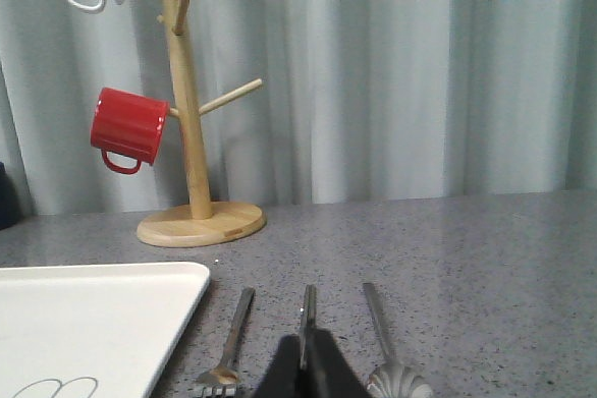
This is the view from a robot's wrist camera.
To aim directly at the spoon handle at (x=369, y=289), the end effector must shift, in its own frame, down.
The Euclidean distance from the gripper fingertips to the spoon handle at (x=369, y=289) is 30.0 centimeters.
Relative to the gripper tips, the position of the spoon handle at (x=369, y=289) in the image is higher.
